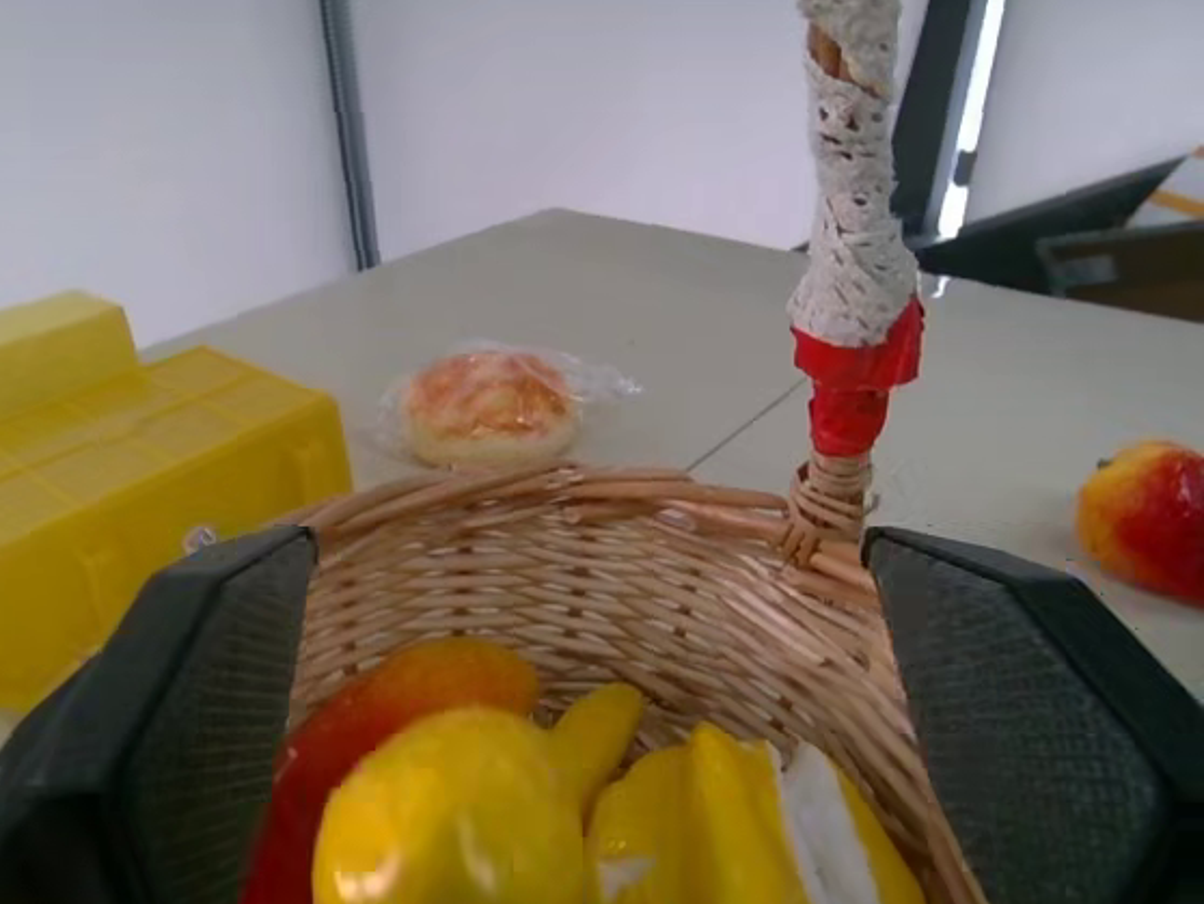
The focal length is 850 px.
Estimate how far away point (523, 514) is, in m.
0.232
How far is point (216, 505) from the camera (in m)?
0.318
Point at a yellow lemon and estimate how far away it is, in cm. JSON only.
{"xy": [449, 881], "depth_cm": 15.3}
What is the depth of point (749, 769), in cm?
19.4
